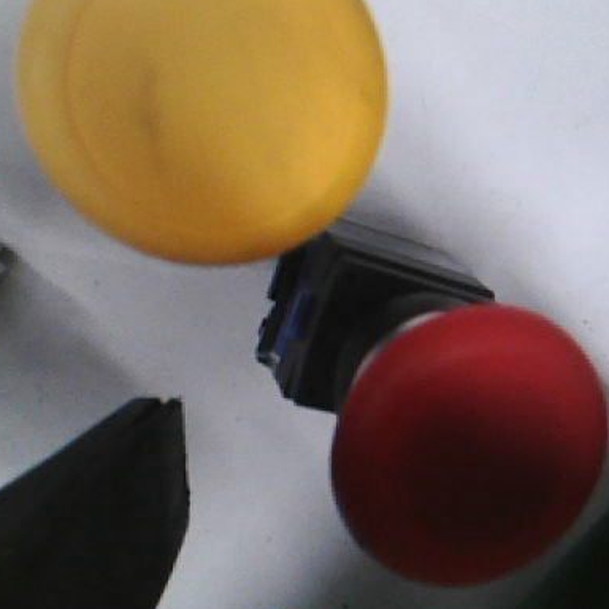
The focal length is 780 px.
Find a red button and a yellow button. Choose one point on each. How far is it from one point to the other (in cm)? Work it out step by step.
Red button: pixel (468, 448), depth ≈ 10.0 cm
Yellow button: pixel (200, 64), depth ≈ 8.0 cm
Offset across the image ≈ 5.3 cm
Depth offset = 10.0 - 8.0 = 2.0 cm
Distance = √(offset across the image² + depth offset²) = √(5.3² + 2.0²) = 5.7 cm
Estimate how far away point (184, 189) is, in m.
0.08
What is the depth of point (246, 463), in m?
0.17
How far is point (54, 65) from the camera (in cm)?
7.6
